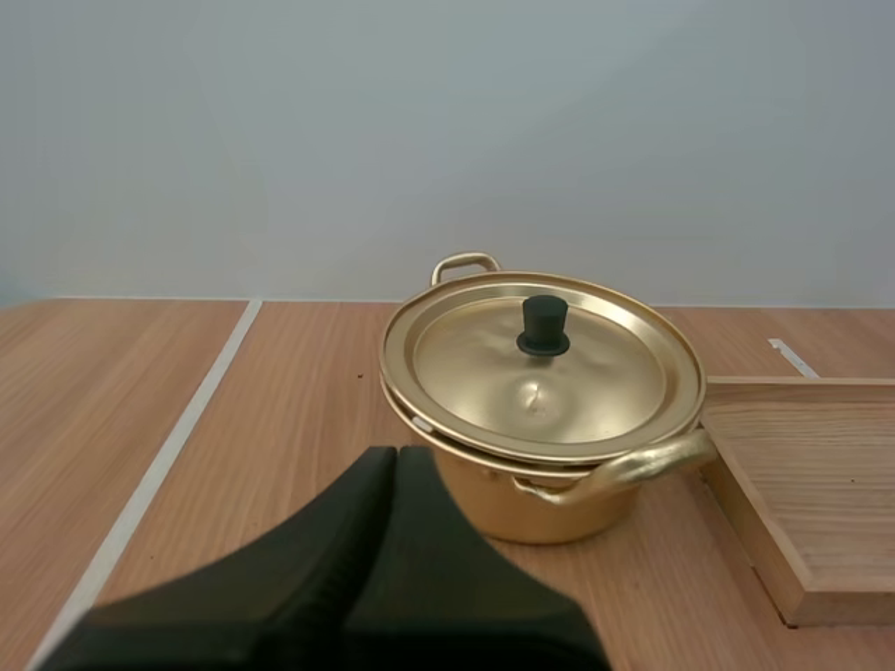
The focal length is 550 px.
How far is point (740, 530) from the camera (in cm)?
27.9
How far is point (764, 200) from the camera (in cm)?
46.3
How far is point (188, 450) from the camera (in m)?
0.328
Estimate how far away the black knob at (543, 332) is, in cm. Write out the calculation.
Real span ≈ 3.2 cm
Endpoints: (543, 295), (543, 357)
Span in pixels = 357 − 295 = 62 px
Depth = focal length × real span ÷ span in pixels = 550 × 3.2 ÷ 62 = 28.4 cm
